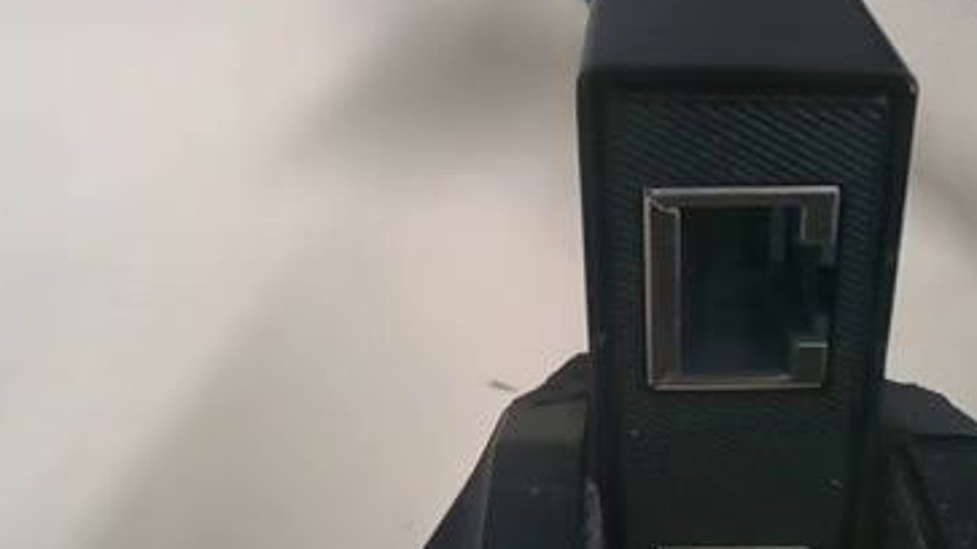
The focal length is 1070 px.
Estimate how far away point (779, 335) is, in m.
0.072
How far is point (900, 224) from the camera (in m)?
0.070
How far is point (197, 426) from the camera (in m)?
0.195
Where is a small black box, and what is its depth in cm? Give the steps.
Pixel: (744, 87)
Edge pixels: (590, 325), (886, 325)
Size in the image = 886 - 590 = 296 px
Actual size ~ 2.0 cm
Distance from the camera = focal length * actual size / size in the image = 1070 * 2.0 / 296 = 7.2 cm
